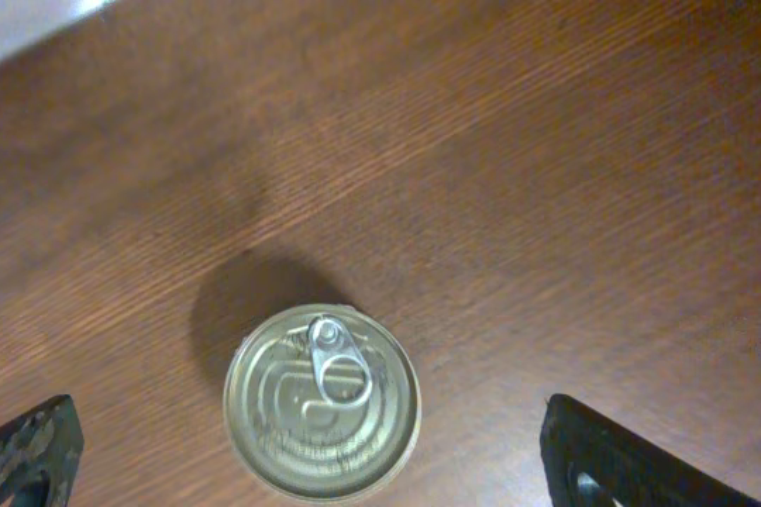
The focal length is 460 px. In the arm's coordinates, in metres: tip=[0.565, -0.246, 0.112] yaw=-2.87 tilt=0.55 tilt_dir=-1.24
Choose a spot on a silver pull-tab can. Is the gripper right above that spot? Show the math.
Silver pull-tab can: pixel (323, 400)
Spot straight below the gripper: (324, 362)
Offset right in the image ≈ 0.000 m
Offset up in the image ≈ -0.016 m
Image right, in the arm's axes = (cos(yaw), sin(yaw)) = (cos(-2.87), sin(-2.87)) = (-0.963, -0.268)
Image up, in the arm's axes = (-sin(yaw), cos(yaw)) = (0.268, -0.963)
Move = offset right × image right + offset up × image up = 0.000 × (-0.963, -0.268) + (-0.016) × (0.268, -0.963) = (-0.004, 0.015) m
New position = tip + move = (0.565, -0.246) + (-0.004, 0.015) = (0.561, -0.231) m
Distance to move = √((-0.004)² + 0.015²) = 0.016 m
Lined up (within 0.02 m)? 0.016 < 0.02, so yes
